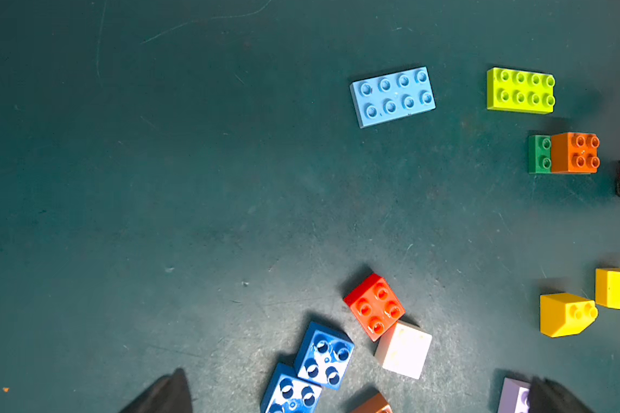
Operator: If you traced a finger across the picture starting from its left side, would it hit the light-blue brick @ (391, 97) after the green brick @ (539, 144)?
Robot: no
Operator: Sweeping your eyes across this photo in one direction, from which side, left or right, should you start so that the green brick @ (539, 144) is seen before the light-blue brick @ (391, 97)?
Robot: right
